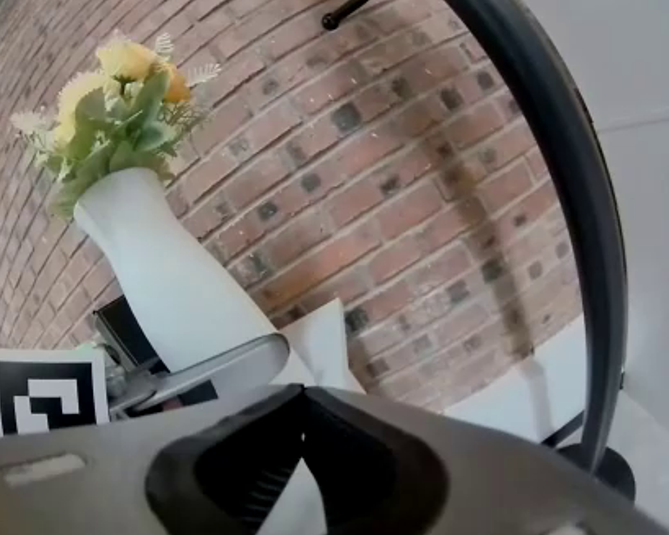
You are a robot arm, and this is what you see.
the vase at (x=170, y=287) vs the surface at (x=273, y=97) nearer camera: vase at (x=170, y=287)
estimated 3D distance, the surface at (x=288, y=251) to the vase at (x=170, y=287) (centimeters): 28.3
closer: the surface at (x=480, y=378) or the surface at (x=314, y=328): surface at (x=314, y=328)
estimated depth of the surface at (x=288, y=251) (centimeters): 41.6
depth of the surface at (x=202, y=215) (centimeters): 39.3
the surface at (x=417, y=398) depth value (centimeters): 50.8
the surface at (x=516, y=172) depth estimate (centimeters): 39.8
